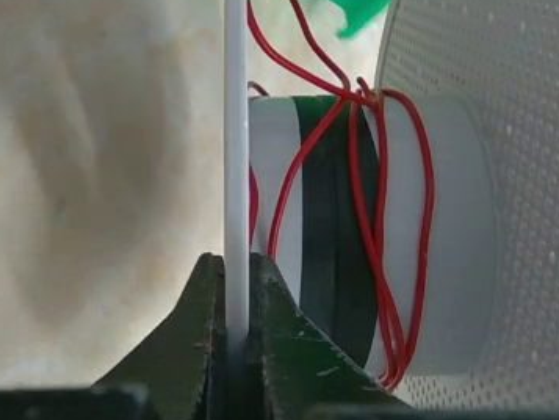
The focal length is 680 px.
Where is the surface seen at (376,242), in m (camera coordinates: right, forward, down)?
(0.023, 0.162, 0.007)

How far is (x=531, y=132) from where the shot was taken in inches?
5.72

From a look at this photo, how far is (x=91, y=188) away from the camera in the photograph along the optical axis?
0.25 meters

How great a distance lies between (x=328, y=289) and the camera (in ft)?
0.54

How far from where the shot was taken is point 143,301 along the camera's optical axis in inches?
11.50

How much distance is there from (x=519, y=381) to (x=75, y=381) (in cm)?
17.3

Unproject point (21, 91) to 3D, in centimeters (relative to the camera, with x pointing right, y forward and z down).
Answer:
(-8.6, 21.8, -3.9)

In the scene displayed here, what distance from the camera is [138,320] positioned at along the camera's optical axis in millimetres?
291

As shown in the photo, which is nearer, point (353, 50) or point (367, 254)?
point (367, 254)

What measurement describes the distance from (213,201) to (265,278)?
204 millimetres

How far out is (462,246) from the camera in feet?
0.53

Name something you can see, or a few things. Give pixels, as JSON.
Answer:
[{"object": "red cable", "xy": [364, 209]}]

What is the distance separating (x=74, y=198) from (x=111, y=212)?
2.2cm

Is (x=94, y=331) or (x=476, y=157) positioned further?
(x=94, y=331)

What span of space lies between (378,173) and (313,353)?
0.08m

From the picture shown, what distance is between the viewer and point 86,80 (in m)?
0.24

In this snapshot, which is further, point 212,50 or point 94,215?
point 212,50

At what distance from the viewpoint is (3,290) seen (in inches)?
8.76
